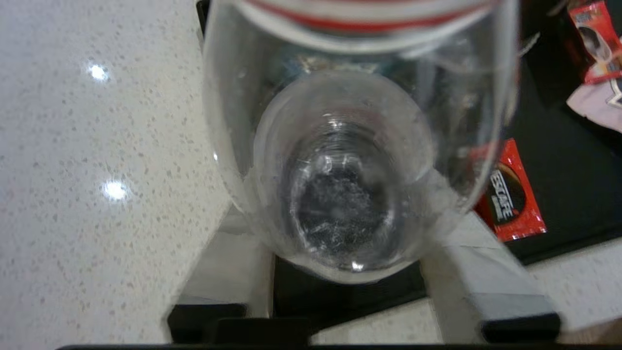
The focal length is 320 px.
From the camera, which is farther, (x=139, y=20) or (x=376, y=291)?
(x=139, y=20)

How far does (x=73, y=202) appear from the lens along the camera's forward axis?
0.717ft

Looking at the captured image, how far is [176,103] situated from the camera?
231 mm

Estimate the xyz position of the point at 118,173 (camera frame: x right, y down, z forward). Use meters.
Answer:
(-0.135, -0.004, 0.222)

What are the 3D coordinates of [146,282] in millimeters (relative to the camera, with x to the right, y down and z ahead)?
(-108, 68, 207)

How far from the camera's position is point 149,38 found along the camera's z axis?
242 mm

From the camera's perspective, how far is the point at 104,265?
0.687 feet

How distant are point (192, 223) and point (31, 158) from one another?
12.9 centimetres

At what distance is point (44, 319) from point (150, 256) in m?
0.08

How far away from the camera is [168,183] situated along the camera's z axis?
0.22 metres

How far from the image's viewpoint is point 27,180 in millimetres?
222

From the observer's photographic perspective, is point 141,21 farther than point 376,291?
Yes

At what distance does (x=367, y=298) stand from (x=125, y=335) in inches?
6.14

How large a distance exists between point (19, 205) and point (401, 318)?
0.887 ft

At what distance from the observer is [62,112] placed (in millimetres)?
232

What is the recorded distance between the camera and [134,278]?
207 millimetres

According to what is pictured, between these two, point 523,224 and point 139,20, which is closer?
point 523,224

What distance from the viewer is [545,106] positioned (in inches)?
8.58

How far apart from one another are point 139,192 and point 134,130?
46 millimetres

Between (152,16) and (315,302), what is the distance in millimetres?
245

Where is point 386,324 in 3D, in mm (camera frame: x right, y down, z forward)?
(48, 92, 198)
